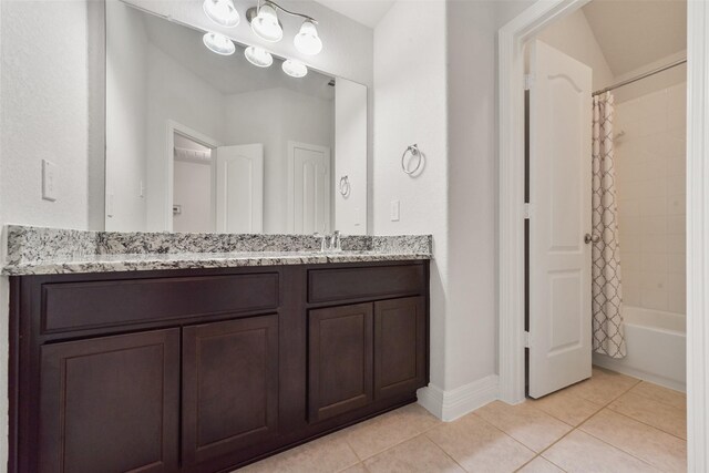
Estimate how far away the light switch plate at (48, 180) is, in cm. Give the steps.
Opposite edges: (47, 159), (49, 201)
Real size ≈ 13.6 cm
Apparent size = √((49 - 47)² + (201 - 159)²) = 42 px
Focal length ≈ 300 px
Depth = focal length · real size / apparent size = 300 · 13.6 / 42 = 97.1 cm
